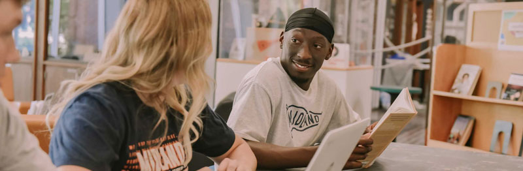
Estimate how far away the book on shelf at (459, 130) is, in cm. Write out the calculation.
Edge pixels: (465, 115), (457, 144)
Real span ≈ 23.3 cm
Span in the image = √((465 - 457)² + (144 - 115)²) = 30 px
Focal length ≈ 490 px
Depth = focal length × real span / span in the image = 490 × 23.3 / 30 = 380.6 cm
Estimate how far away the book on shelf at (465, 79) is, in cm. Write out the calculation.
Edge pixels: (472, 64), (460, 94)
Real span ≈ 23.6 cm
Span in the image = √((472 - 460)² + (94 - 64)²) = 32 px
Depth = focal length × real span / span in the image = 490 × 23.6 / 32 = 361.4 cm
